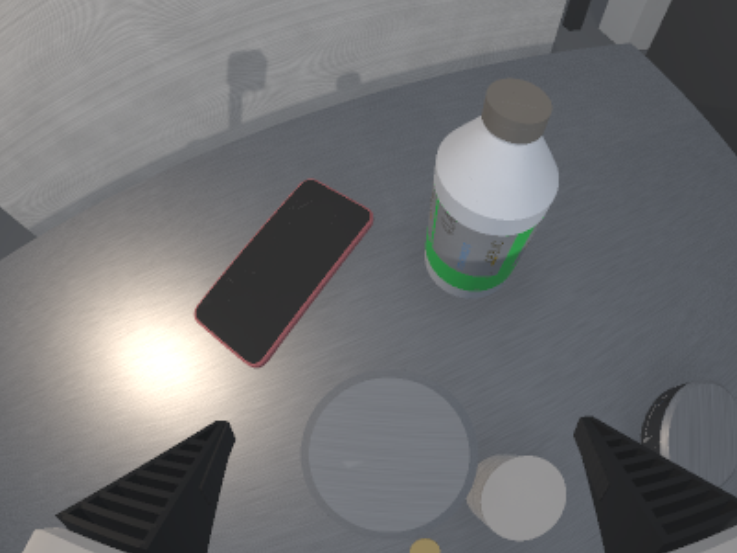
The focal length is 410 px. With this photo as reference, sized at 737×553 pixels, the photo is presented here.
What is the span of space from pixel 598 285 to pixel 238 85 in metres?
0.47

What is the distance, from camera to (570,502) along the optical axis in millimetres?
221

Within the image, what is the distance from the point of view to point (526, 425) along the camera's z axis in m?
0.25

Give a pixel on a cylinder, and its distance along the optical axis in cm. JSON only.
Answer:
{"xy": [517, 495], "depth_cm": 18.4}

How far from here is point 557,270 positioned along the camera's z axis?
0.947 ft

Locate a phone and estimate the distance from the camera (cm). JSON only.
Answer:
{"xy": [282, 270], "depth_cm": 29.5}

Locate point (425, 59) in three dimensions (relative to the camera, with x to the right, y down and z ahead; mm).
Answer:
(80, -320, 540)

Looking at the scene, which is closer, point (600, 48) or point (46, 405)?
point (46, 405)

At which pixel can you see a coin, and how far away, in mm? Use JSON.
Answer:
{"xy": [425, 552], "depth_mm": 217}

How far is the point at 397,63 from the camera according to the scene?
20.88 inches

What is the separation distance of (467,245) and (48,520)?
399 mm

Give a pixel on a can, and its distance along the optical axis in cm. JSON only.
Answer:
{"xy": [697, 428], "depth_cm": 19.7}

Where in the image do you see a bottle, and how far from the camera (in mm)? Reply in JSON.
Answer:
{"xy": [489, 191], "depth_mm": 181}

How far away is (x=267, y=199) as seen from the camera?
13.07 inches

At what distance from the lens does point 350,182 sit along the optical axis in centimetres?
33.3

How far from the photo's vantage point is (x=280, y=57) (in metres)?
0.46

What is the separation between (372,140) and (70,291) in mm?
315

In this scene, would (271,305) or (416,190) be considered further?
(416,190)

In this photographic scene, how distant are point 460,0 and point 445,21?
0.04 meters

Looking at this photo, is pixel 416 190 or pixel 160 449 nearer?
pixel 160 449

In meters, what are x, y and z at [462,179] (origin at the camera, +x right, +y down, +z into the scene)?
(0.044, -0.046, 0.186)

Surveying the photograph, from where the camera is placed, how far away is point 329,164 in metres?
0.34
